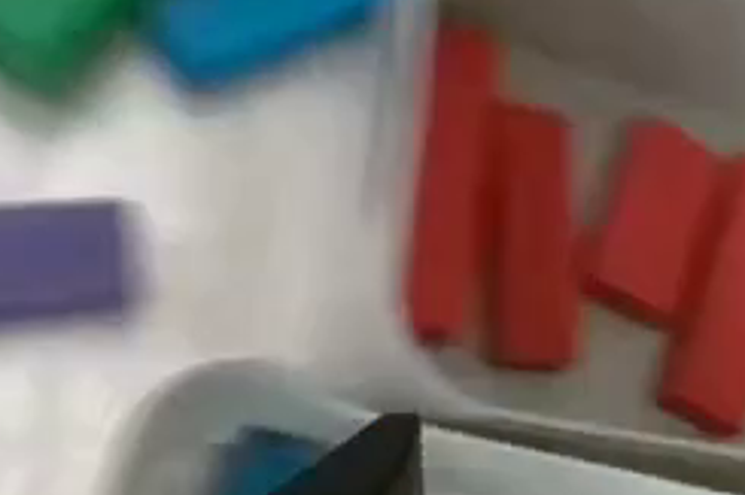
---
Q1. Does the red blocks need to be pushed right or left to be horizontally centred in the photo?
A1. left

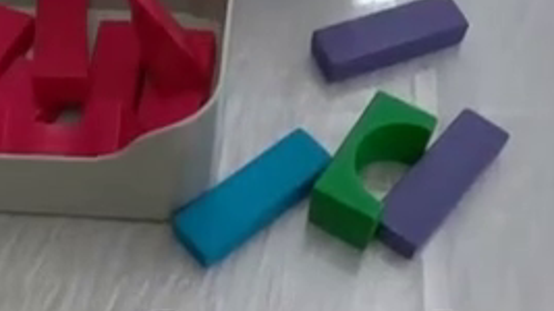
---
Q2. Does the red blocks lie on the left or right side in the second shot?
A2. left

